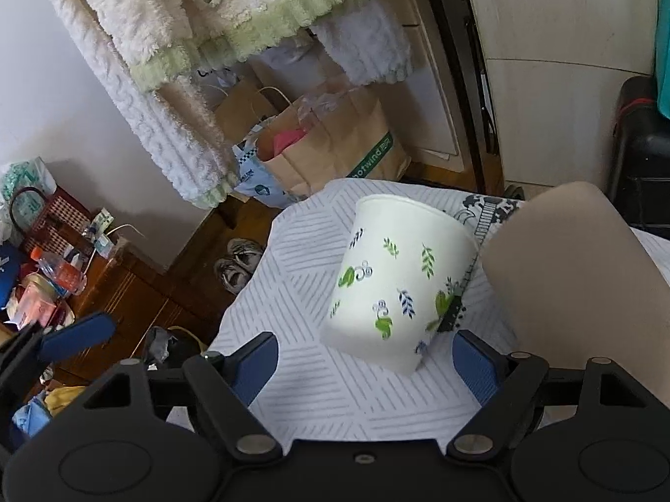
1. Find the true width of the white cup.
~5.8 centimetres
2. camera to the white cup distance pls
~17.1 centimetres
